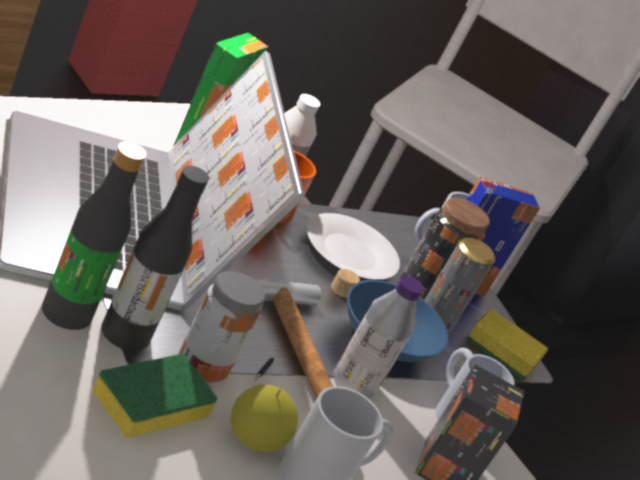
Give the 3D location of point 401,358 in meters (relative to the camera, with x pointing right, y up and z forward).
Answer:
(0.103, -0.150, 1.557)

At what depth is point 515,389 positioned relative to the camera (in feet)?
4.673

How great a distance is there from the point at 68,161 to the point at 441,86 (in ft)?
4.520

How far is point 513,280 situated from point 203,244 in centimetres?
182.7

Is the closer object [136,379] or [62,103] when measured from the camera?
[136,379]

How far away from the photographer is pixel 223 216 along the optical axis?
4.995 ft

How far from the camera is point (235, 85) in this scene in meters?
1.691

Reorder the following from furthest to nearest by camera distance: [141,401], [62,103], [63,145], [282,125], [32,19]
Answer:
[32,19], [62,103], [63,145], [282,125], [141,401]

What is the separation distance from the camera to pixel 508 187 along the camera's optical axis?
174.3cm

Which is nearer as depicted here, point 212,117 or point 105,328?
point 105,328

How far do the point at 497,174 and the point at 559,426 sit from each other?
0.616 metres

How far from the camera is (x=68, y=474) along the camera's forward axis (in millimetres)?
1216

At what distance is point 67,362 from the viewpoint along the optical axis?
4.404 ft

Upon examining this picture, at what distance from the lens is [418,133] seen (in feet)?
8.473

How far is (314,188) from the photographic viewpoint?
317.9 cm

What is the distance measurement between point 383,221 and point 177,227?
0.607 metres

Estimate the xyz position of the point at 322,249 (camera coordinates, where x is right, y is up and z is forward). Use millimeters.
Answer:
(3, -13, 1713)
